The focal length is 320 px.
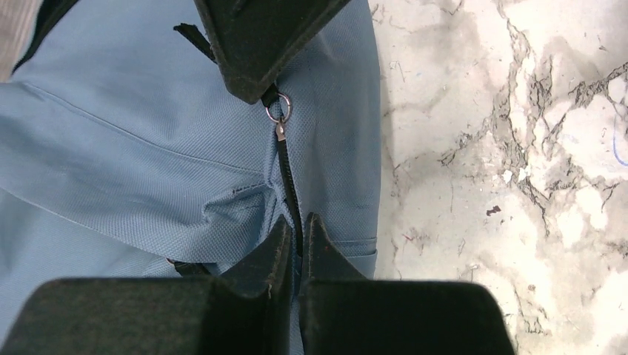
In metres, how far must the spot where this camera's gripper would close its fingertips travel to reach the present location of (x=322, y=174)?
0.025

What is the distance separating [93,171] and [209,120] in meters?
0.079

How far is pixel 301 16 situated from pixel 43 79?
227 mm

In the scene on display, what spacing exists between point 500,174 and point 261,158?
0.167 meters

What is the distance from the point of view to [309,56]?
14.7 cm

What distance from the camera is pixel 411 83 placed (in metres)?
0.246

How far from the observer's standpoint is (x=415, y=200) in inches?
9.09

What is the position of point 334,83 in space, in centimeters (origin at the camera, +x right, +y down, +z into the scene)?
(0.8, -4.8, 15.7)

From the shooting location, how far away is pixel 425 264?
22.2 centimetres

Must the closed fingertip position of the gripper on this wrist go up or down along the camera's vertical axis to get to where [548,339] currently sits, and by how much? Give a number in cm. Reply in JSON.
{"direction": "down", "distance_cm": 8.0}

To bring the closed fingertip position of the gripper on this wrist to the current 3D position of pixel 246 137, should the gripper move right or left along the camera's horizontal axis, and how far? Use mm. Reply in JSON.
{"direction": "left", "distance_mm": 28}

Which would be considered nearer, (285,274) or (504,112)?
(285,274)

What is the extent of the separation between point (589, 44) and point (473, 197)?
0.134 meters

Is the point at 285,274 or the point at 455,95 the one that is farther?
the point at 455,95

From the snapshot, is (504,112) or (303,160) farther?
(504,112)

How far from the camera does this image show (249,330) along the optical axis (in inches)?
1.98

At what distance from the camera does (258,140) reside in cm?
15.8

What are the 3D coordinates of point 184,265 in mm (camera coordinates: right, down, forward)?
(-65, 42, 157)

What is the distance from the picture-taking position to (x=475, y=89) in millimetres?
234

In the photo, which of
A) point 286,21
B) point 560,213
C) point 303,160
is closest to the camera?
point 286,21

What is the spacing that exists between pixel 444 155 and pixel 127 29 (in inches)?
9.78

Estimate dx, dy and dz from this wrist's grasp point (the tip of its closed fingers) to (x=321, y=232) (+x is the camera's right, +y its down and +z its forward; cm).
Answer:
(0.9, 0.0, -3.1)

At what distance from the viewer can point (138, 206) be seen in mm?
166

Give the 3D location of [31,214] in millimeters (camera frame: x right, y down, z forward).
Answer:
(-196, 23, 218)

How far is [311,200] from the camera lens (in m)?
0.147

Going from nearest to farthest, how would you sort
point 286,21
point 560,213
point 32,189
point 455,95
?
point 286,21 < point 32,189 < point 560,213 < point 455,95

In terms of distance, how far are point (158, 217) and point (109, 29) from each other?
169mm
